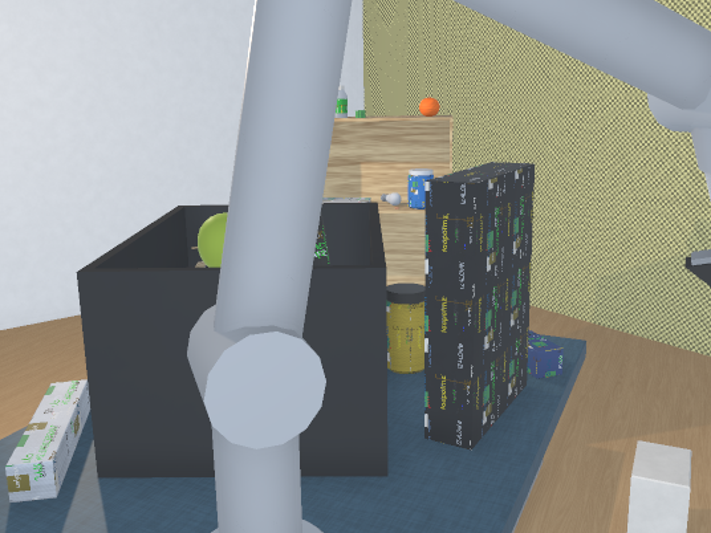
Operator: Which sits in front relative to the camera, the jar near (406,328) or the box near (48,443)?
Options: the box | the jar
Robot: the box
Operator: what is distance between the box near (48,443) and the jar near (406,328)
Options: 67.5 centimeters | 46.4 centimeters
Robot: 46.4 centimeters
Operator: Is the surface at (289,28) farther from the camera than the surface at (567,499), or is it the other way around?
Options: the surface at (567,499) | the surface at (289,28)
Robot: the surface at (567,499)
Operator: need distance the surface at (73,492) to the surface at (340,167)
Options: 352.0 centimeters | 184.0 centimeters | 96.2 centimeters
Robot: 184.0 centimeters
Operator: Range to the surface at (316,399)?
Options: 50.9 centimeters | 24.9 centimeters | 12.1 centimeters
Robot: 50.9 centimeters
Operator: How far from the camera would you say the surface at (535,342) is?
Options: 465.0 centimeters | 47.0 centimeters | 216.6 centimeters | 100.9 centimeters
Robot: 100.9 centimeters
